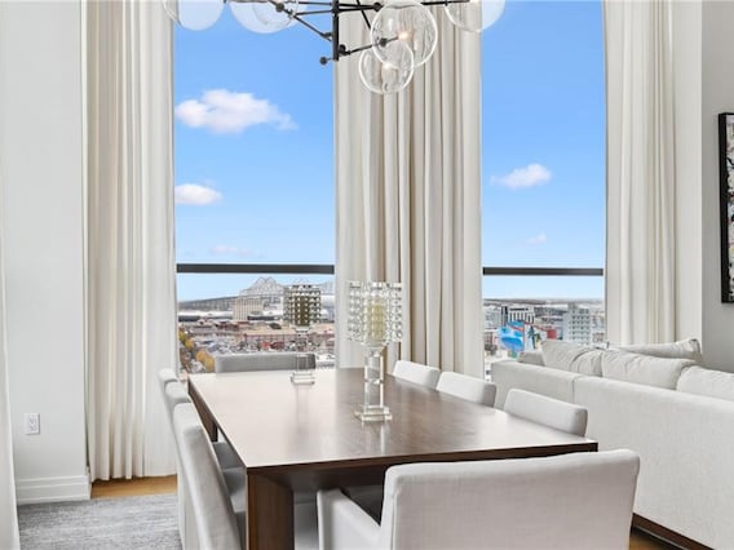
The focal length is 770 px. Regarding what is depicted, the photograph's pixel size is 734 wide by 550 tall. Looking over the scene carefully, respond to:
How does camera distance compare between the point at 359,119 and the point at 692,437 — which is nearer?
the point at 692,437

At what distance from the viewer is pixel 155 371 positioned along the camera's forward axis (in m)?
4.35

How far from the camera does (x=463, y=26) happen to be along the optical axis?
2595mm

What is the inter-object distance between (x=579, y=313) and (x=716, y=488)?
288cm

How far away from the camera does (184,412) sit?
2.02 metres

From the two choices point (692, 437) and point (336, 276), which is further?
point (336, 276)

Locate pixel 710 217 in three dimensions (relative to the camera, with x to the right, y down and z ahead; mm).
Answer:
(2336, -391, 5239)

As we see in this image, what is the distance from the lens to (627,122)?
17.8ft

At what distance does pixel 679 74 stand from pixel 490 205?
5.44 feet

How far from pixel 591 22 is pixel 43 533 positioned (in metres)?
4.83

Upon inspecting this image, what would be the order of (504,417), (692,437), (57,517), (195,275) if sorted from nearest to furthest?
(504,417), (692,437), (57,517), (195,275)

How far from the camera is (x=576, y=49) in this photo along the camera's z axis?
5576 mm

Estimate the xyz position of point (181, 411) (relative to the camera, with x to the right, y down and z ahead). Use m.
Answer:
(-0.49, 0.36, 2.03)

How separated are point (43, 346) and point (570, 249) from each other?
3.61 metres

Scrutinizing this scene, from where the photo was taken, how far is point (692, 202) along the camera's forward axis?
17.5 ft

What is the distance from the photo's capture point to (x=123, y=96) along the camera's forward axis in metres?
4.27

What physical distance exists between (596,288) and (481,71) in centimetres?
179

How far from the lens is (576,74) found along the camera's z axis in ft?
18.3

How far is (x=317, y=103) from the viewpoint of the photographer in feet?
16.2

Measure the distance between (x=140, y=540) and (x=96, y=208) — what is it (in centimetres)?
188

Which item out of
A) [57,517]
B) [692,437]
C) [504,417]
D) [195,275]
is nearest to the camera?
[504,417]

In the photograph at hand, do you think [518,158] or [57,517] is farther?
[518,158]

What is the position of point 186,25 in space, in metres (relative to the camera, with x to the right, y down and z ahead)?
(-0.59, -0.81, 2.49)
